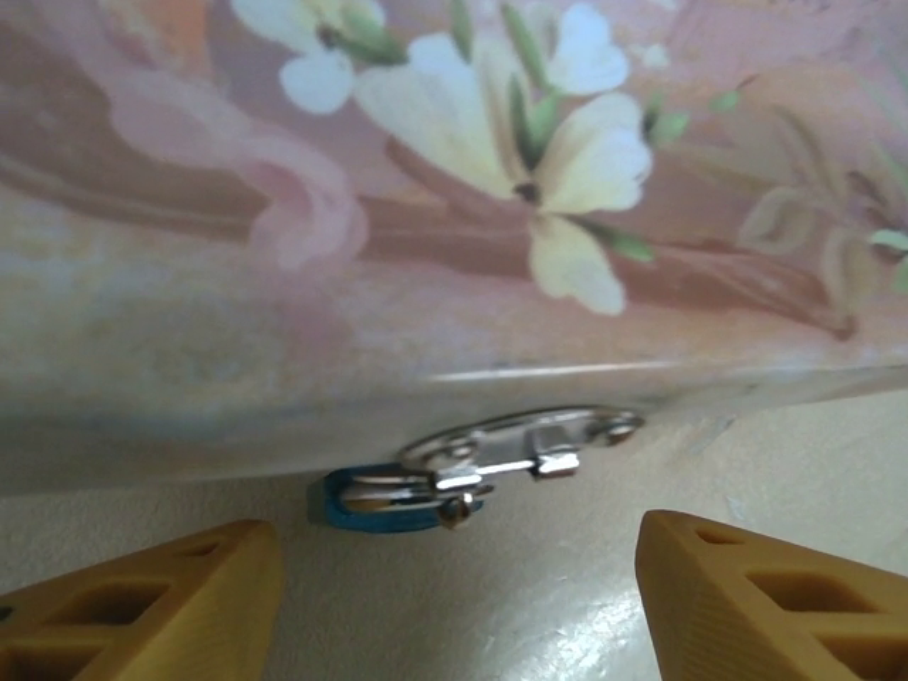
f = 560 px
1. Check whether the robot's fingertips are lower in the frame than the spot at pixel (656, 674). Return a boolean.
false
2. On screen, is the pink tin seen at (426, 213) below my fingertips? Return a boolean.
false
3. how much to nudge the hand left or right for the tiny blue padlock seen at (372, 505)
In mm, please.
left by 13 mm
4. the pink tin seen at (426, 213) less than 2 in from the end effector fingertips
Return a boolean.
false
